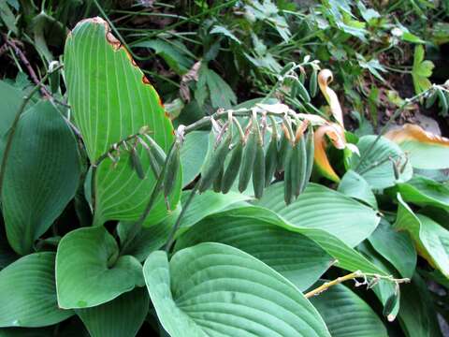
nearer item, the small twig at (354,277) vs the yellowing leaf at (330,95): small twig
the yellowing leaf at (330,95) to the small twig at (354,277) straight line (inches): 10
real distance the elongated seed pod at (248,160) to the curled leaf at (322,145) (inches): 12
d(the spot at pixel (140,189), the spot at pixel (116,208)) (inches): 1
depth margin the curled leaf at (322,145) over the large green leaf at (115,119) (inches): 10
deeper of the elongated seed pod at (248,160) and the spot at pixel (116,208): spot at pixel (116,208)
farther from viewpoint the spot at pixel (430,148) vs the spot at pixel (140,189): spot at pixel (430,148)
